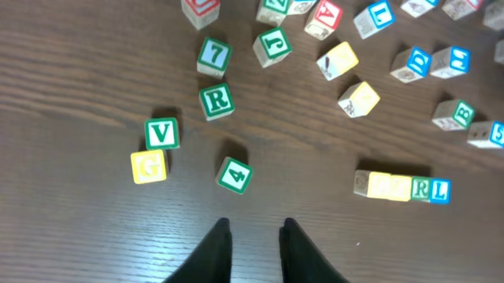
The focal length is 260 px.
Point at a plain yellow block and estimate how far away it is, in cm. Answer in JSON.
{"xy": [147, 160], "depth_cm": 24.9}
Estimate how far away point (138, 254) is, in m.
0.274
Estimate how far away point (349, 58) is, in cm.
29.9
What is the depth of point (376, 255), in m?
0.336
